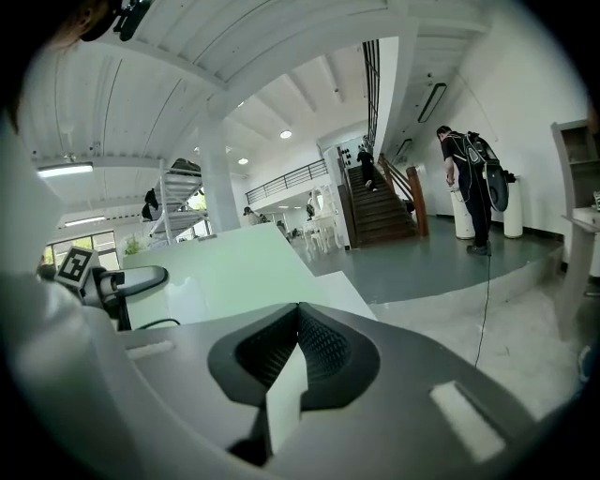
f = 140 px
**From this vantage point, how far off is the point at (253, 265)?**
around 266 mm

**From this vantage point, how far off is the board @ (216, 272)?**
around 222 mm

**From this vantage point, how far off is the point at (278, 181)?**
around 7522 mm

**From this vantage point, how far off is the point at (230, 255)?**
around 255 mm

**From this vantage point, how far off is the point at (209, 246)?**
around 246 mm

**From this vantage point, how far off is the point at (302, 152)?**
around 6876 mm

